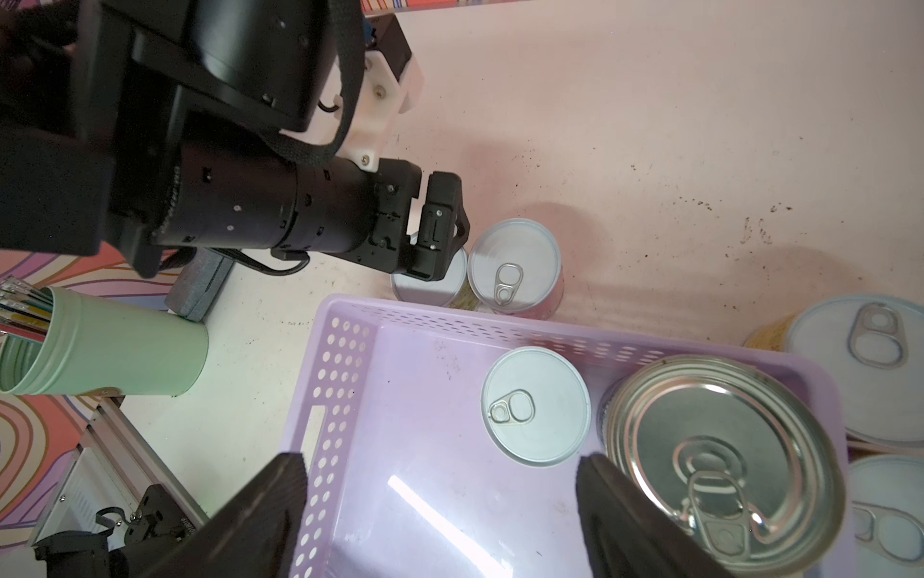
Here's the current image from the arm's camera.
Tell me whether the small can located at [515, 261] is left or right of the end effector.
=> Right, no doubt.
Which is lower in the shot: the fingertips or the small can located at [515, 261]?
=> In the shot, the fingertips appear lower than the small can located at [515, 261].
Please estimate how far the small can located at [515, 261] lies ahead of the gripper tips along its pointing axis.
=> Close to 0.186m.
